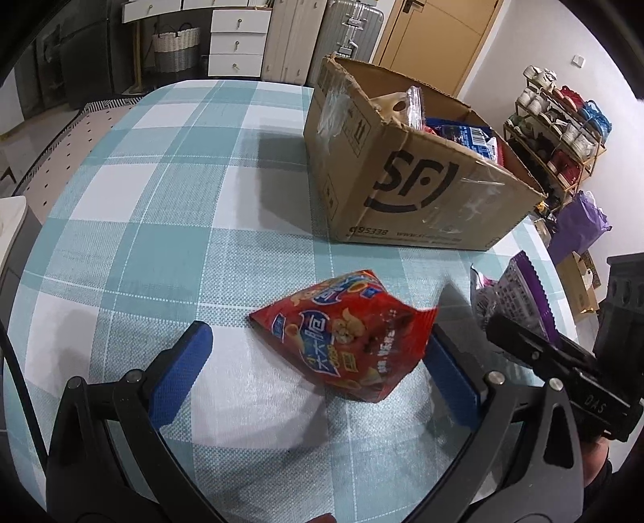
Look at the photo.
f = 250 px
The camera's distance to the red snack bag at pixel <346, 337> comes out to 10.0 cm.
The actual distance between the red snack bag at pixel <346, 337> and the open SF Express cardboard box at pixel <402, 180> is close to 9.6 cm.
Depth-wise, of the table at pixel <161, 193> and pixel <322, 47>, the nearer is the table at pixel <161, 193>.
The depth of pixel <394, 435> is 11.8 cm.
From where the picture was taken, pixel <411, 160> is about 12.4 cm away.
